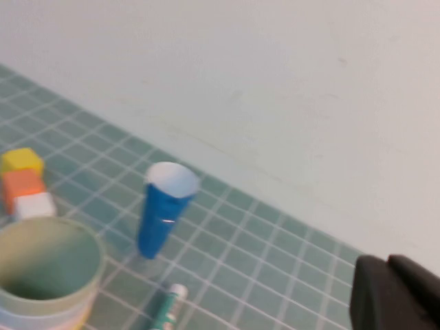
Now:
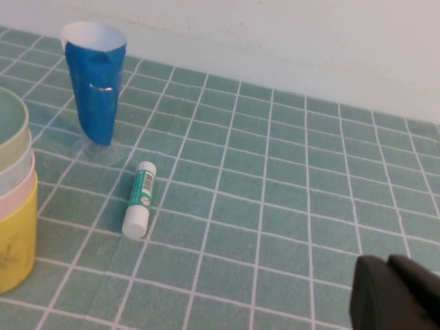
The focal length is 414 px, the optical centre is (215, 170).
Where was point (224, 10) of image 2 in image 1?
[282, 153]
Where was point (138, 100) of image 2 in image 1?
[189, 214]
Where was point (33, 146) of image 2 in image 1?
hidden
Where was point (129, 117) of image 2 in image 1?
[177, 230]
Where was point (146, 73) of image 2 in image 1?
[201, 187]
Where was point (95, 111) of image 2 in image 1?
[151, 234]
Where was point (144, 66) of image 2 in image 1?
[202, 179]
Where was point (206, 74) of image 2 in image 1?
[254, 199]
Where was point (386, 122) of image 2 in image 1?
hidden
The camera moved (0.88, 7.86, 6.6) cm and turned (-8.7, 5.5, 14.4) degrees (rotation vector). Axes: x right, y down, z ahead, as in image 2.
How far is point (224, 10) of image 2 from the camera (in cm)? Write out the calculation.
Same point in image 1: (282, 153)
Lens distortion: small
Without the rotation = (282, 153) rotated by (8.7, -5.5, -14.4) degrees = (229, 79)
Disparity in y = 79 - 10 = 69 px
Pixels from centre = 79 - 170 = -91 px
Depth = (focal length · move down - pixels from centre · move ahead) / disparity = (414 · 7.86 - (-91) · 6.6) / 69 = (3254.04 - (-600.6)) / 69 = 3854.64 / 69 = 55.9 cm
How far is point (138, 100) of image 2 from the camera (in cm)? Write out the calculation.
Same point in image 1: (189, 214)
Lens distortion: small
Without the rotation = (189, 214) rotated by (8.7, -5.5, -14.4) degrees = (153, 162)
Disparity in y = 162 - 100 = 62 px
Pixels from centre = 162 - 170 = -8 px
Depth = (focal length · move down - pixels from centre · move ahead) / disparity = (414 · 7.86 - (-8) · 6.6) / 62 = (3254.04 - (-52.8)) / 62 = 3306.84 / 62 = 53.3 cm
